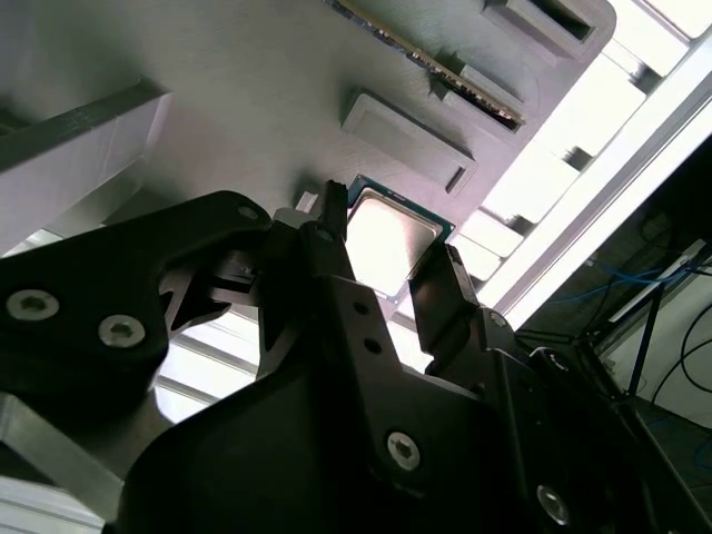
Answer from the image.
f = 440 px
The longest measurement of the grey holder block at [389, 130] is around 5.7 cm.
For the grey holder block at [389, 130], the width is 1.7 cm.
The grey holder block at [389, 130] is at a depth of 18.0 cm.
